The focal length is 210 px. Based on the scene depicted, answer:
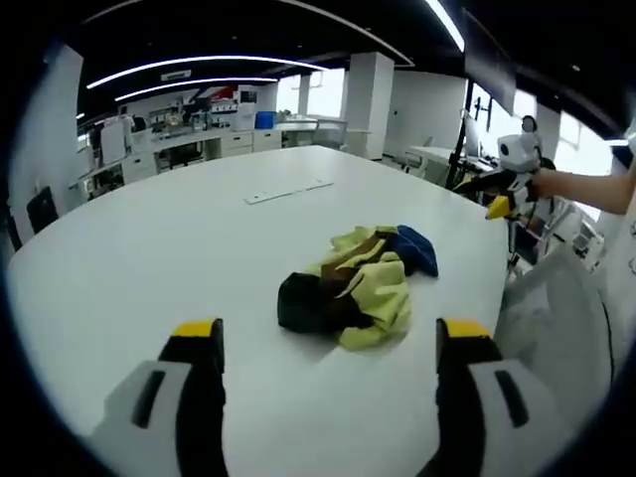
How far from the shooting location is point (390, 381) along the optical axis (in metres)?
0.181

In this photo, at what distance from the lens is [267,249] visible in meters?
0.363

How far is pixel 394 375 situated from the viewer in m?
0.188

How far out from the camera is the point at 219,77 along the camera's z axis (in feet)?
14.473

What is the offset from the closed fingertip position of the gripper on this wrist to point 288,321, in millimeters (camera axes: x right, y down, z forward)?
(-43, 52, 104)

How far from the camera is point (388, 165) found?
4314 mm

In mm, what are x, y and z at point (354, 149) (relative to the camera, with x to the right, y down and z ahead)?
(544, -1697, 3957)

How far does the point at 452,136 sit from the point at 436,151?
7.393 ft

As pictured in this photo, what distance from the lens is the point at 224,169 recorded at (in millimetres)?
780

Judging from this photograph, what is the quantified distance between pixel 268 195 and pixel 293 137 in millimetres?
2791

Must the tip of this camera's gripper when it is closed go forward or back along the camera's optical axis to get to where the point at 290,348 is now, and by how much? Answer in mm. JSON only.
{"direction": "forward", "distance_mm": 88}

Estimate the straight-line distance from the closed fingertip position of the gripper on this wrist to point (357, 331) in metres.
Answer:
0.119

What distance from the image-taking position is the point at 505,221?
60.2 cm

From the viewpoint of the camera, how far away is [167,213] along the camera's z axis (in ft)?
1.474

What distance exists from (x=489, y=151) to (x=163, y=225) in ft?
14.755

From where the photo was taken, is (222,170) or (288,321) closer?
(288,321)

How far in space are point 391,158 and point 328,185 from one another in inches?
187.48

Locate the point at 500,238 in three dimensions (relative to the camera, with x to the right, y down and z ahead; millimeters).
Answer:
(530, 13, 479)

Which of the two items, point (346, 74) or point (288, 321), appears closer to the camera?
point (288, 321)

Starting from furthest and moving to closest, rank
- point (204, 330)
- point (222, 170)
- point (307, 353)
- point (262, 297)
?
point (222, 170), point (262, 297), point (307, 353), point (204, 330)

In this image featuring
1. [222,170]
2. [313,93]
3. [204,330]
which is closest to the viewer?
[204,330]

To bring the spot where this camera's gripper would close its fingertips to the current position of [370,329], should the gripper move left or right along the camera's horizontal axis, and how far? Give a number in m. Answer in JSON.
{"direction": "right", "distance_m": 0.052}

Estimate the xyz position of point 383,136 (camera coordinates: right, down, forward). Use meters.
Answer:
(1.278, -2.225, 4.312)

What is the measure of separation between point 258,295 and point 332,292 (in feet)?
0.362

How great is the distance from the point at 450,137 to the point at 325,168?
4.496 meters

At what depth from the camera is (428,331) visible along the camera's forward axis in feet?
0.780

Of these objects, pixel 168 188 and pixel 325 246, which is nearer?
pixel 325 246
